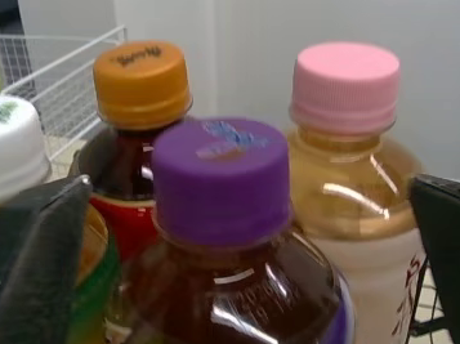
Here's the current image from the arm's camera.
Suppose a robot must pull the orange cap seen at x=141, y=77, not push it, so it lines up with the image centre. Which side of the orange cap seen at x=141, y=77 should the gripper hold, left or right?
=> right
Want the orange cap seen at x=141, y=77 closer to the image centre? Push it from which side, right or left?
=> left
